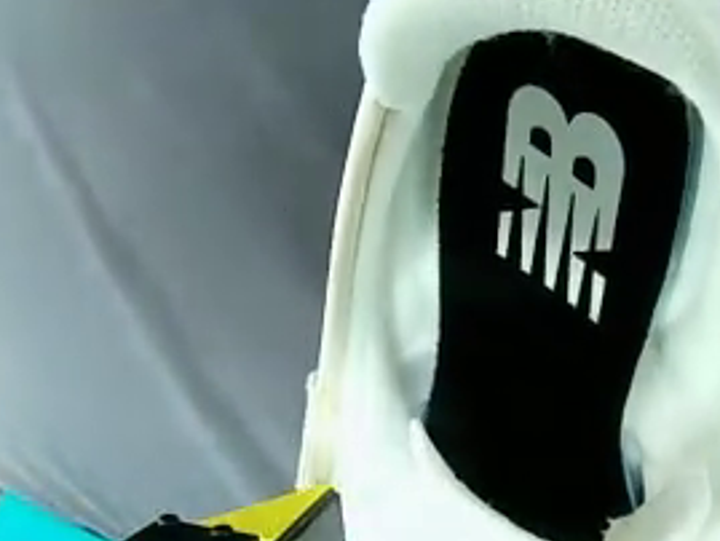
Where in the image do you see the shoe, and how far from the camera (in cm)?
(558, 274), 13.4 cm

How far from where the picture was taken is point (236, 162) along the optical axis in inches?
8.01

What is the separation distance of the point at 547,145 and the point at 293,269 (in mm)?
115

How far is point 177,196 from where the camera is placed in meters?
0.220

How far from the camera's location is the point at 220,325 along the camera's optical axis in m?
0.237

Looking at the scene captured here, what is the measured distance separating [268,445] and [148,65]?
0.171m

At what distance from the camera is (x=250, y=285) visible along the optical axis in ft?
0.728

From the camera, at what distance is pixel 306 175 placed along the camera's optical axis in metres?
0.195

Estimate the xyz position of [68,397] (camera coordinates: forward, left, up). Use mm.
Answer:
(313, 187, -73)

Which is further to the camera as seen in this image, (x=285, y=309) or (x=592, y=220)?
(x=285, y=309)

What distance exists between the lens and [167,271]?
0.237m

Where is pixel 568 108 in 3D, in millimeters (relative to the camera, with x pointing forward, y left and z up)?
(116, -45, 37)

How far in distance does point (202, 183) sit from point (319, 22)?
0.250 ft

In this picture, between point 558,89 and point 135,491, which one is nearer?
point 558,89

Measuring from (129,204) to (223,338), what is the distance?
0.231 ft

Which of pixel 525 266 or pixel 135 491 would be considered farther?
pixel 135 491

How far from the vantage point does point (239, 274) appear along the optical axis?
0.728ft

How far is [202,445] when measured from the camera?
0.277m
